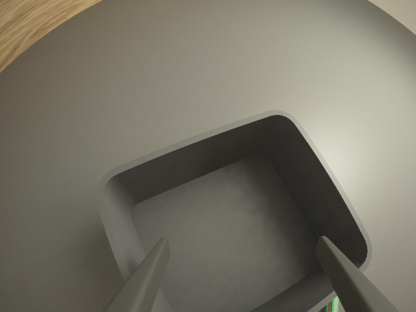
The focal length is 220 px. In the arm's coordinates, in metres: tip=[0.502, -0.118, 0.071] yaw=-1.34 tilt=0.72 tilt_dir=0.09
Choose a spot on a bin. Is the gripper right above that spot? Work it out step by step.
Bin: at (233, 232)
Where the gripper would land if lowered vertically: (229, 253)
Offset right in the image: about 0.003 m
Offset up in the image: about 0.017 m
Image right, in the arm's axes = (cos(yaw), sin(yaw)) = (cos(-1.34), sin(-1.34)) = (0.229, -0.973)
Image up, in the arm's axes = (-sin(yaw), cos(yaw)) = (0.973, 0.229)
Move = offset right * image right + offset up * image up = 0.003 * (0.229, -0.973) + 0.017 * (0.973, 0.229) = (0.017, 0.001) m
Target = tip + move = (0.502, -0.118) + (0.017, 0.001) = (0.519, -0.117) m
Length of the move = sqrt(0.017^2 + 0.001^2) = 0.017 m
Lined up (within 0.02 m)? 0.017 < 0.02, so yes
